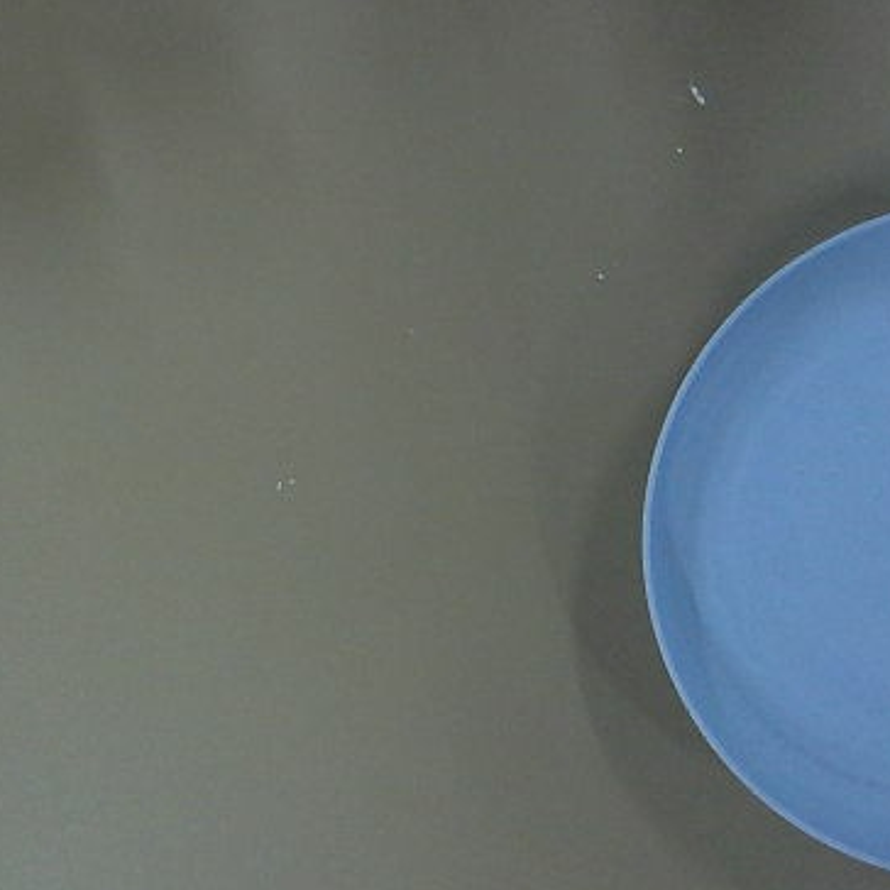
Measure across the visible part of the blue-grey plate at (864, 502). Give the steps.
Real size ~ 21.2 cm
Edges: (860, 228), (860, 856)
Size in the image = 856 - 228 = 628 px
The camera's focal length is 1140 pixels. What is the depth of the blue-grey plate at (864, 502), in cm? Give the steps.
Depth = focal length * real size / size in the image = 1140 * 21.2 / 628 = 38.5 cm
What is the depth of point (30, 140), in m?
0.419
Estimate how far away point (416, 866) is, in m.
0.412
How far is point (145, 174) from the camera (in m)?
0.416
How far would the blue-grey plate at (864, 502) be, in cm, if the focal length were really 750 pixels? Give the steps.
Depth = focal length * real size / size in the image = 750 * 21.2 / 628 = 25.3 cm
